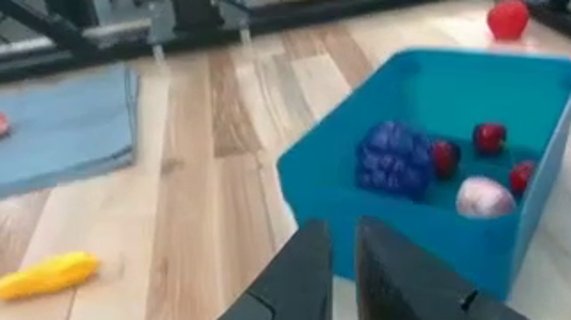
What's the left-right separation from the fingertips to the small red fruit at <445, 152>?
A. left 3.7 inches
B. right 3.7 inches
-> B
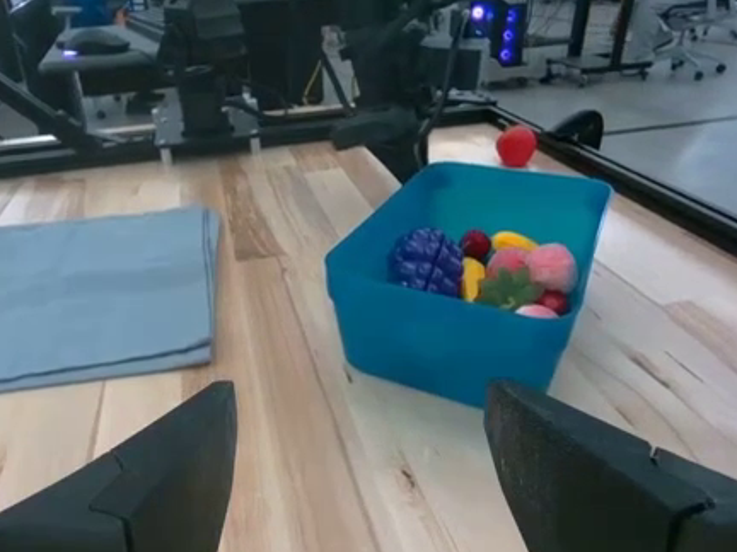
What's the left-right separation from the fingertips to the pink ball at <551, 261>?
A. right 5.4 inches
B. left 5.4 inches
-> A
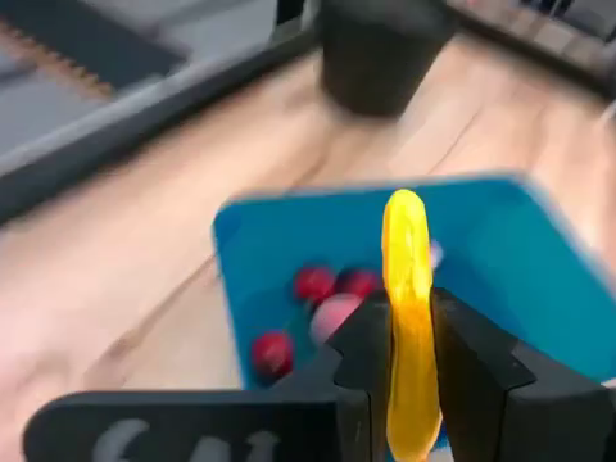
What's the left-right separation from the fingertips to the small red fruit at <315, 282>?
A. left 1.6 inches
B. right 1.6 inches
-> A
